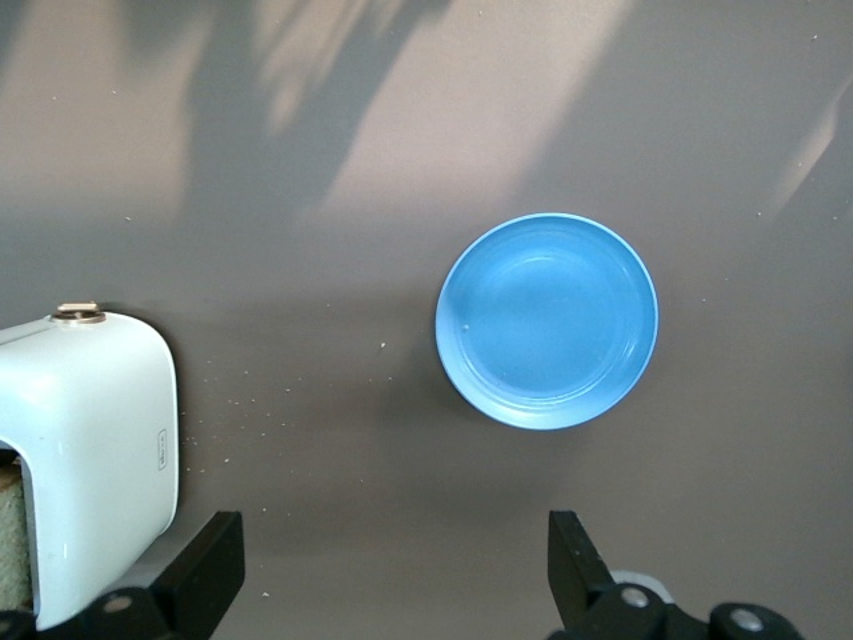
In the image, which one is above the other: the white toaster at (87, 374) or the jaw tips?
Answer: the white toaster at (87, 374)
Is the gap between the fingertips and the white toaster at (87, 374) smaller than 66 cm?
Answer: yes
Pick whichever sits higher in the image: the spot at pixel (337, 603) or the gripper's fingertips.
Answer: the gripper's fingertips
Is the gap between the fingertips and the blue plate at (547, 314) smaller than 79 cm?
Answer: yes
